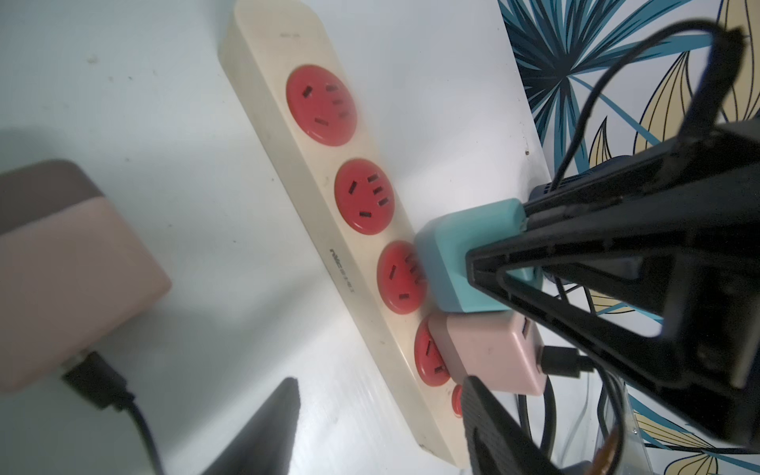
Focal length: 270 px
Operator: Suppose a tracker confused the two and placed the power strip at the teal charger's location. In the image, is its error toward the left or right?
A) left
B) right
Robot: B) right
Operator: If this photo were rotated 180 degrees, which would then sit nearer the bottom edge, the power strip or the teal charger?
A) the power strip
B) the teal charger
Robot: A) the power strip
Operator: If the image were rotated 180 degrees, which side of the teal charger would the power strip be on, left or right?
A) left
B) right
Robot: B) right
